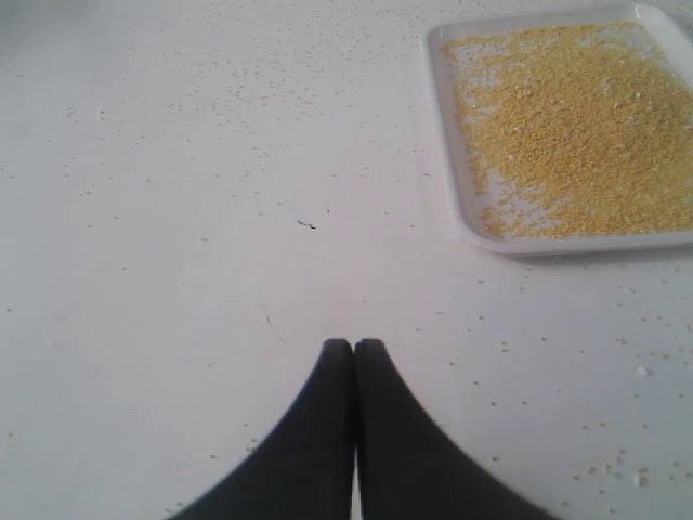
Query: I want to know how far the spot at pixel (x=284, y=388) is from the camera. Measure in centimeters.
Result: 25.1 cm.
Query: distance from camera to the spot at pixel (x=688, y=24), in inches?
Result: 16.9 in.
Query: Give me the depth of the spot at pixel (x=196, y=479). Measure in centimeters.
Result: 22.8 cm.
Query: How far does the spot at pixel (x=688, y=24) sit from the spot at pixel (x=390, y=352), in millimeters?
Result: 378 mm.
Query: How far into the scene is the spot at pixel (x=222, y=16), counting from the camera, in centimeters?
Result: 54.1 cm.
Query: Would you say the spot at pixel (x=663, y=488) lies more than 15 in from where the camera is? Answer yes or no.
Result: No.
